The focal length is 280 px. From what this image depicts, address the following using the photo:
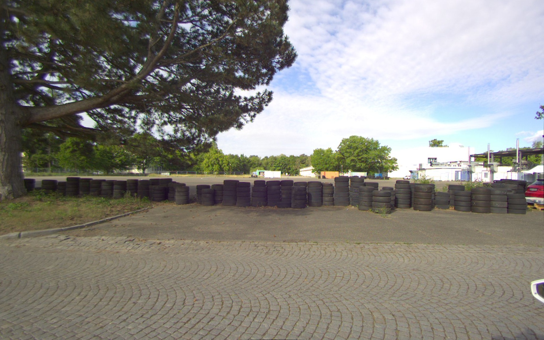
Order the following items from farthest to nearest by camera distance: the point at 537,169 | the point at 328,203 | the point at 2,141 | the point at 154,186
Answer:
the point at 537,169 → the point at 154,186 → the point at 328,203 → the point at 2,141

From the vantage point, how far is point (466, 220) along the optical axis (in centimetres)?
877

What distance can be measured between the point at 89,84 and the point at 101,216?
401 cm

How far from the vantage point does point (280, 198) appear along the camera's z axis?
1265 centimetres

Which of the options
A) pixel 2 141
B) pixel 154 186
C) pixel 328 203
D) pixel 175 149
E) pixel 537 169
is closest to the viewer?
pixel 2 141

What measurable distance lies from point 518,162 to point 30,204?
8092cm

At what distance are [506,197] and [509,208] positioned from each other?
17.0 inches

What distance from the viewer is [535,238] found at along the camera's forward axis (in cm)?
660

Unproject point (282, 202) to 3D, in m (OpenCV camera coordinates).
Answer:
(0.36, 1.27, 12.09)

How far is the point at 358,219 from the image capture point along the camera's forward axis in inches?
331

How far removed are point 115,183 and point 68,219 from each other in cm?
826

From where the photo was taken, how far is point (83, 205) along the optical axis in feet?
29.2

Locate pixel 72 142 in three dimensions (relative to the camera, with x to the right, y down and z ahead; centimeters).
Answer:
(-1097, -154, 1518)

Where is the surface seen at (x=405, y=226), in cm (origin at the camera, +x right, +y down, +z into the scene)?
(359, 143, 759)

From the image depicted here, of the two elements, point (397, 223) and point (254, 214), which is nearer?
point (397, 223)

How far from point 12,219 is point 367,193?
1121cm

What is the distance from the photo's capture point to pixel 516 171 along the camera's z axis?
57.2m

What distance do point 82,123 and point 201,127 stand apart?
6.30m

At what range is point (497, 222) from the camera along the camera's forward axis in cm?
856

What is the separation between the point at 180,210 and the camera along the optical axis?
981 centimetres

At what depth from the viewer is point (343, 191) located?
12.9 m

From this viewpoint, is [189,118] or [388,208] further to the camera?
[388,208]
